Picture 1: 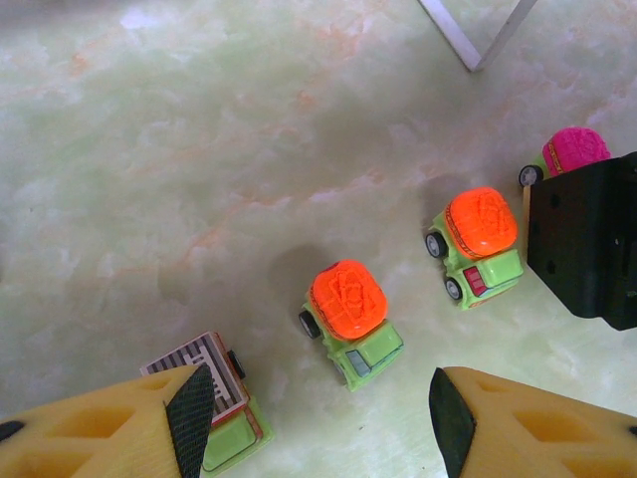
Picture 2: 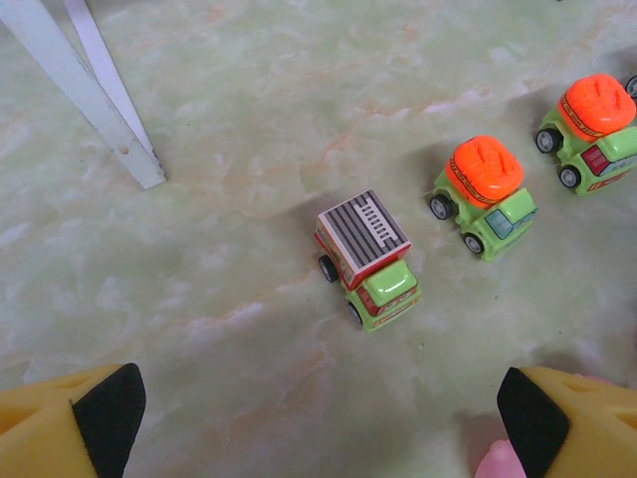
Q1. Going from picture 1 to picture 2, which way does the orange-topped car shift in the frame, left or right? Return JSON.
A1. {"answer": "right"}

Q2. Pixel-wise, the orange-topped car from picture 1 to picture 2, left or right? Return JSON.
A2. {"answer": "right"}

